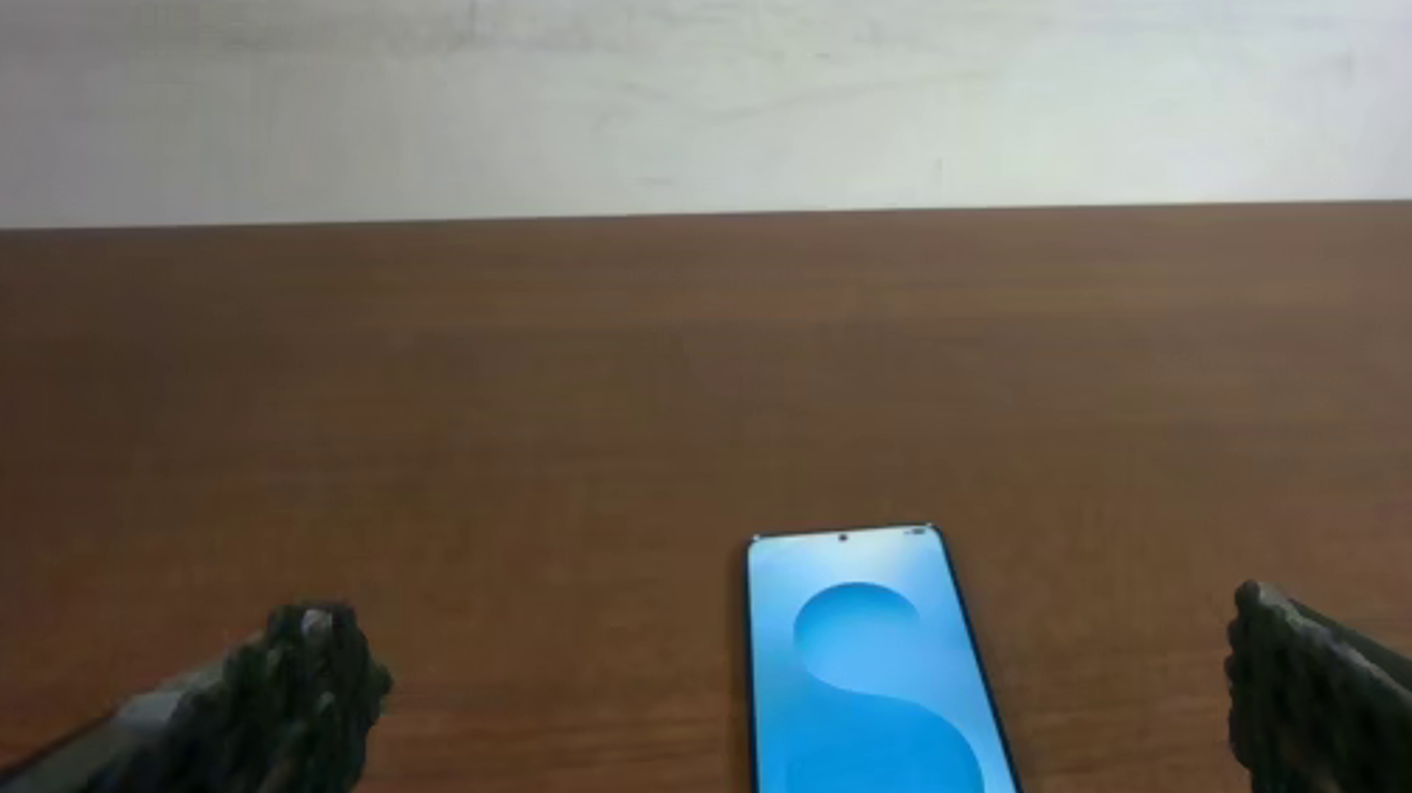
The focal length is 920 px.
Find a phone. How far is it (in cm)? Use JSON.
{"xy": [878, 746], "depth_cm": 26.9}
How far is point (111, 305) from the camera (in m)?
0.514
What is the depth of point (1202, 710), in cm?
28.6
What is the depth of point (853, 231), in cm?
59.5
